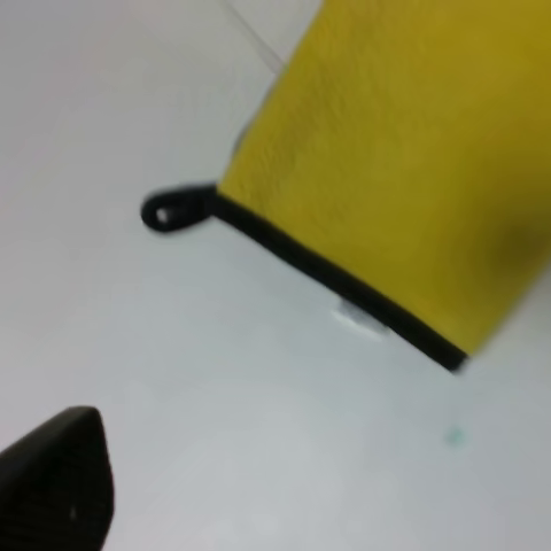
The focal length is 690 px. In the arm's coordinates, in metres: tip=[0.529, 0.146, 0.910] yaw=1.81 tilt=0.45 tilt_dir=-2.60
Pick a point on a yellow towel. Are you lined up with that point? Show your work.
Yellow towel: pixel (435, 140)
Spot straight below the gripper: (432, 365)
Gap right in the picture ≈ 0.002 m
Gap up in the picture ≈ 0.089 m
Picture right, in the arm's axes = (cos(yaw), sin(yaw)) = (cos(1.81), sin(1.81)) = (-0.237, 0.972)
Picture up, in the arm's axes = (-sin(yaw), cos(yaw)) = (-0.972, -0.237)
Move = gap right × picture right + gap up × picture up = 0.002 × (-0.237, 0.972) + 0.089 × (-0.972, -0.237) = (-0.087, -0.019) m
New position = tip + move = (0.529, 0.146) + (-0.087, -0.019) = (0.442, 0.127) m
Distance to move = √((-0.087)² + (-0.019)²) = 0.089 m
Lined up (within 0.02 m)? 0.089 ≥ 0.02, so no
